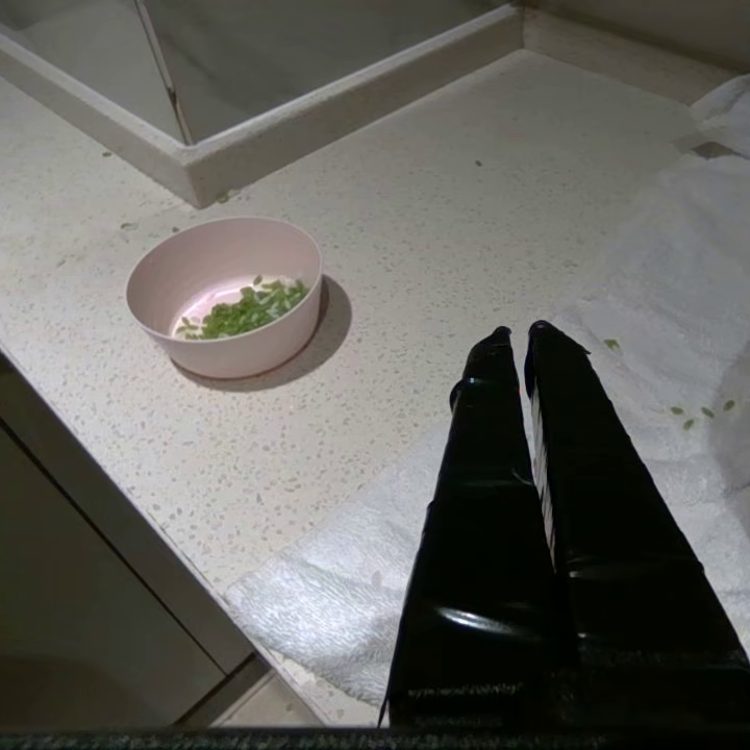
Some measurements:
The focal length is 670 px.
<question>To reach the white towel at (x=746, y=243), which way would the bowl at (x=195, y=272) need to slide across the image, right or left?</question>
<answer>right</answer>
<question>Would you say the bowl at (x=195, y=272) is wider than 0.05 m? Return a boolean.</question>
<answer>true</answer>
